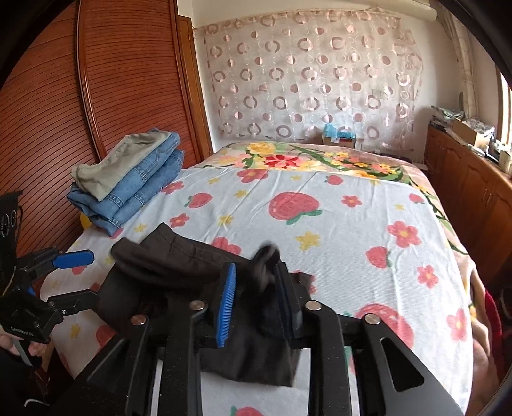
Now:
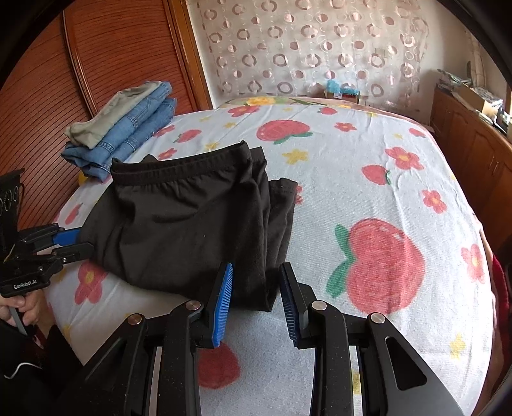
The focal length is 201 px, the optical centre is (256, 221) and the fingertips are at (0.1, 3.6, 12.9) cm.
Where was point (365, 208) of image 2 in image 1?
[368, 294]
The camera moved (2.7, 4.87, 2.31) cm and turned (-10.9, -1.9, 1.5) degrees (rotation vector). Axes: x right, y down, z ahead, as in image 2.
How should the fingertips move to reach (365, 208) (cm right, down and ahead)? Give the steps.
Same point in image 1: (368, 294)
Lens distortion: too large to triangulate
Depth by eye ≈ 15.3 cm
Right of the camera ≈ 9.3 cm
Down from the camera ≈ -1.0 cm
From the fingertips = (right, down, depth) - fingertips = (9.3, -1.0, 15.3) - (0.1, 3.6, 12.9) = (9.2, -4.6, 2.4) cm
Between the fingers? no
